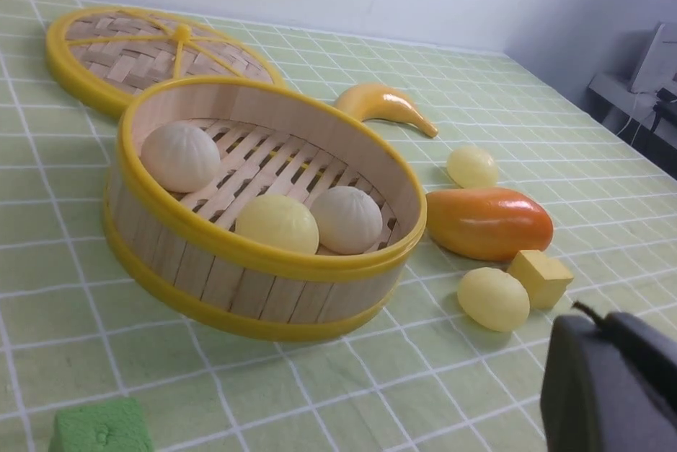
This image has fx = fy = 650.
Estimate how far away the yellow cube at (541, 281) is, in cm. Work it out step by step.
Real size: about 4.8 cm
Opposite edges: (513, 260), (560, 295)
Size in pixels = sqrt((560 - 513)^2 + (295 - 260)^2) = 59 px
Depth = focal length * real size / size in pixels = 650 * 4.8 / 59 = 52.9 cm
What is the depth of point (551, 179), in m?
0.77
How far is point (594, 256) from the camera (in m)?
0.65
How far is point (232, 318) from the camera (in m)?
0.39
